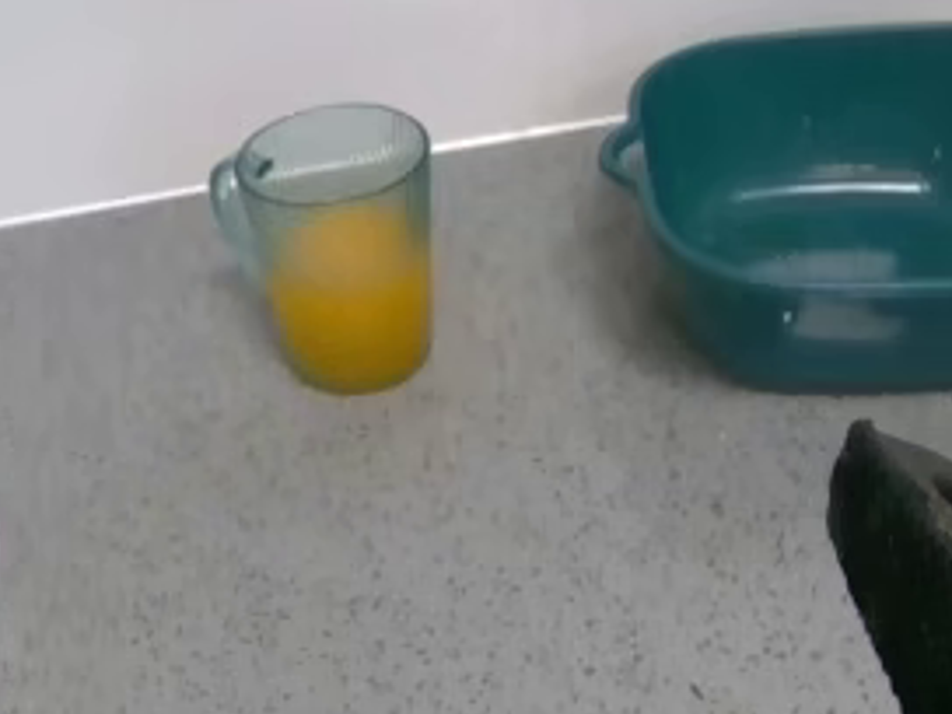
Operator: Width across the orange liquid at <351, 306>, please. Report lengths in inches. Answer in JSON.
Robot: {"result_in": 2.8}
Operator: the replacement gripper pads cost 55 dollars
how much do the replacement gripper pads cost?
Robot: they cost 55 dollars.
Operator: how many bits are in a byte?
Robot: eight bits
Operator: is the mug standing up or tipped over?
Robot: it's standing upright.
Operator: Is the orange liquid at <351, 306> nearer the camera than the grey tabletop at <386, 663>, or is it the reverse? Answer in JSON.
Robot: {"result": "grey tabletop"}
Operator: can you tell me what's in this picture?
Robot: a clear mug with something orange-yellow in it sits on a speckled grey surface near a teal tub, with part of a dark gripper showing at the right edge.
